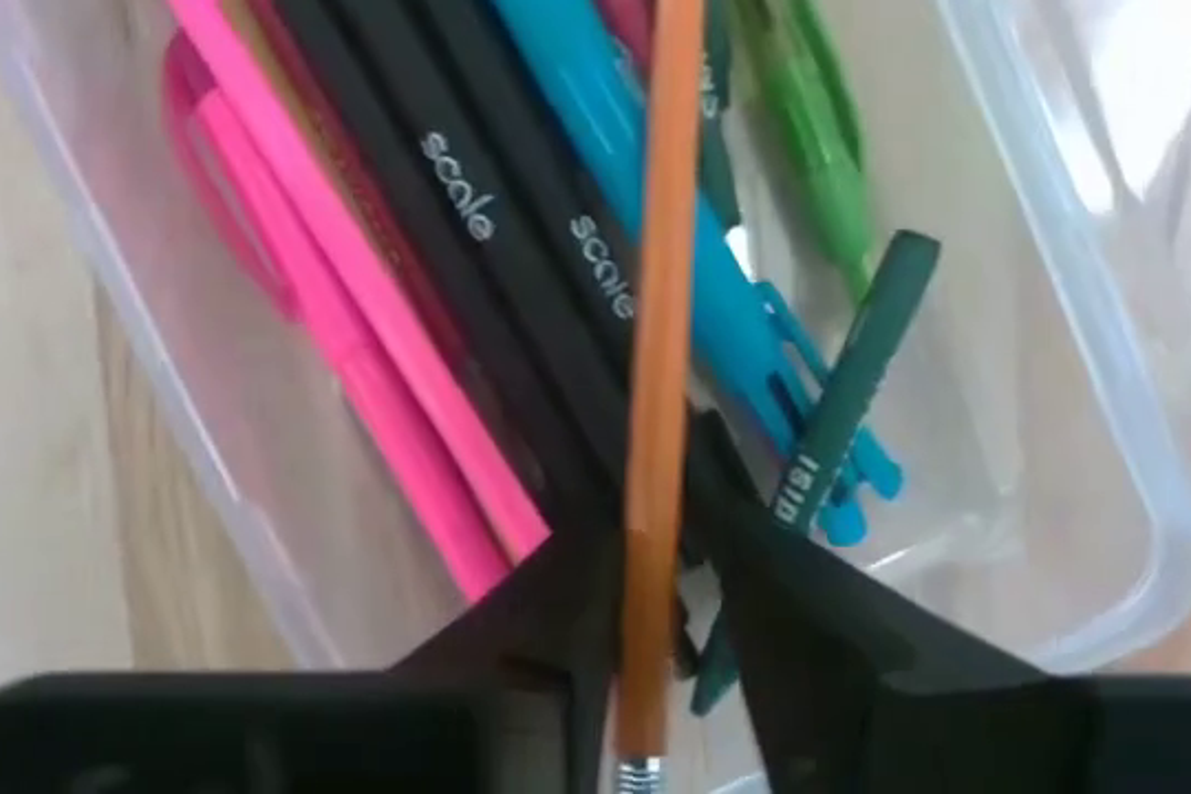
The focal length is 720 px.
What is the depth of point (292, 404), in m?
0.14
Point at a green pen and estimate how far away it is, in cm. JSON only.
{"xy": [801, 80], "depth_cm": 12.5}
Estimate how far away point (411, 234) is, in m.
0.12
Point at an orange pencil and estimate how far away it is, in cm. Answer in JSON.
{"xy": [673, 109], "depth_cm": 9.9}
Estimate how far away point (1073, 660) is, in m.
0.14
